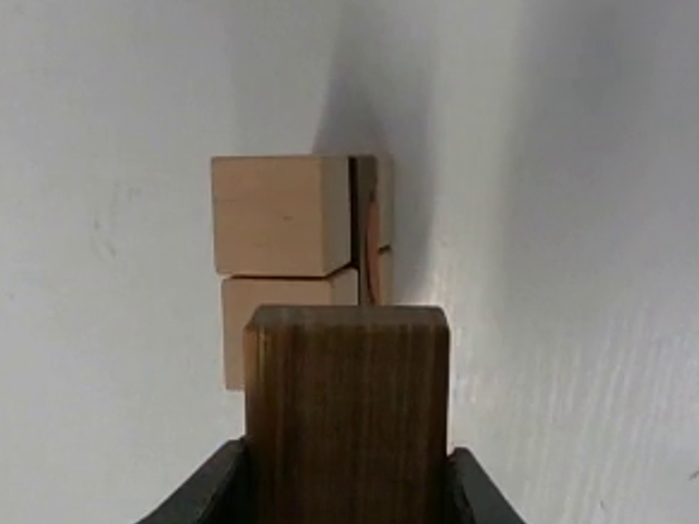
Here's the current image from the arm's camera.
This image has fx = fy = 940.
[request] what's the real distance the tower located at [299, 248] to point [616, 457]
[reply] 14.9 cm
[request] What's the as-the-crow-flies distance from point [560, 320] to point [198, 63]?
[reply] 15.3 cm
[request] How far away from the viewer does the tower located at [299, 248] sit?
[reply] 23.9 cm
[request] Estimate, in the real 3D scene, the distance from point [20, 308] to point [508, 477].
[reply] 19.4 cm
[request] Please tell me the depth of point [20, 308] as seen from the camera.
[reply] 36.2 cm
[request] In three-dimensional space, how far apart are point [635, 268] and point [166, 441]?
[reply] 18.2 cm
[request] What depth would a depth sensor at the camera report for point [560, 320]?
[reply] 31.7 cm
